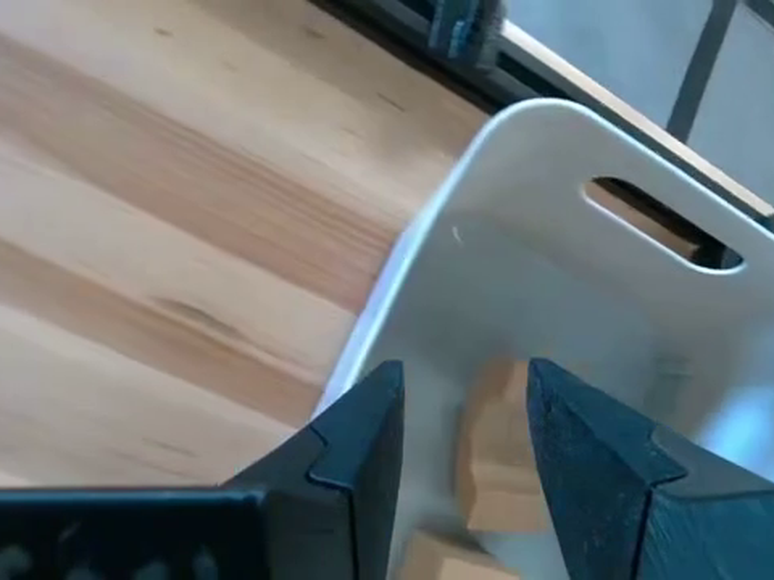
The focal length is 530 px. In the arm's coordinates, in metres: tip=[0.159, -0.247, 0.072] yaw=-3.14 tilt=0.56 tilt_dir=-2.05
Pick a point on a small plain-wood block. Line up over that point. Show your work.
Small plain-wood block: pixel (499, 490)
Going straight down, the gripper lands at: (383, 372)
Error right in the image: about 0.032 m
Error up in the image: about -0.036 m
Image right, in the arm's axes = (cos(yaw), sin(yaw)) = (cos(-3.14), sin(-3.14)) = (-1.000, -0.002)
Image up, in the arm's axes = (-sin(yaw), cos(yaw)) = (0.002, -1.000)
Move = error right * image right + error up * image up = 0.032 * (-1.000, -0.002) + (-0.036) * (0.002, -1.000) = (-0.032, 0.036) m
Goal = tip + move = (0.159, -0.247) + (-0.032, 0.036) = (0.127, -0.211) m
Distance to move = sqrt((-0.032)^2 + 0.036^2) = 0.048 m
Lined up already (within 0.02 m)? 0.048 >= 0.02, so no
